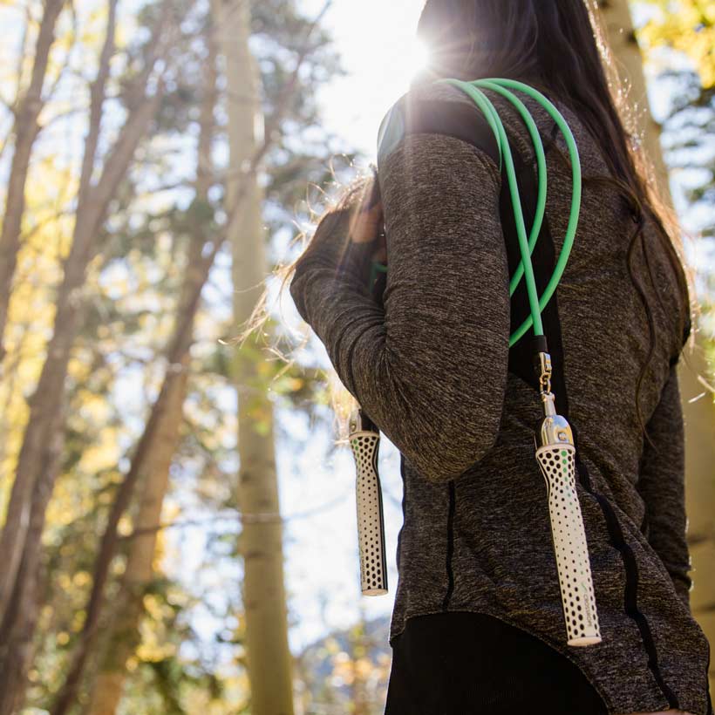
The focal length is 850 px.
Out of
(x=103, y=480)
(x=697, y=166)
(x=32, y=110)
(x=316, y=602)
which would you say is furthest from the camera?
(x=316, y=602)

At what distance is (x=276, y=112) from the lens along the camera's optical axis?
10.2ft

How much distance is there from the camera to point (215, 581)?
10.5 metres

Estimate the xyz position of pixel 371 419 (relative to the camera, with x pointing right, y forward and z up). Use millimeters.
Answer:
(18, 1125, -82)

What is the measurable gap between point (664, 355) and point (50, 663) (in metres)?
10.7

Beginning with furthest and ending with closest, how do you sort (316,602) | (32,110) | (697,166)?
(316,602)
(697,166)
(32,110)

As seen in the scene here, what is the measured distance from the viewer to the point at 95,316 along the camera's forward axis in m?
9.48

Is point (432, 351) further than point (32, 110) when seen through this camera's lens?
No

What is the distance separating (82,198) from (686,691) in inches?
107

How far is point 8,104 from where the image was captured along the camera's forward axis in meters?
2.94

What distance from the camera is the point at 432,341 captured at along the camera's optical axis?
3.19ft

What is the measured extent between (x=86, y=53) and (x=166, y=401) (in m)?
2.73

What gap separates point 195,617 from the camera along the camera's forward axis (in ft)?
21.7

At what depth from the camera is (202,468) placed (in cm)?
1032

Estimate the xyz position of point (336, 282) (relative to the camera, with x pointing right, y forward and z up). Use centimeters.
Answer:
(-3, 122, 11)

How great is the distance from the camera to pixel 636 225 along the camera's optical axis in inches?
48.6

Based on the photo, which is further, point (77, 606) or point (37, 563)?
point (77, 606)

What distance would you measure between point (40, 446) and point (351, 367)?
2.27 metres

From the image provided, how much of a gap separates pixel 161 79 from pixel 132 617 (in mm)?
3096

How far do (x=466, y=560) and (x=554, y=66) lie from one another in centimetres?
81

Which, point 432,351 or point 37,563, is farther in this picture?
point 37,563

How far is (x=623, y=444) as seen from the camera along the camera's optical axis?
1119mm

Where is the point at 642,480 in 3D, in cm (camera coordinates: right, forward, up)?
(45, 133, -19)
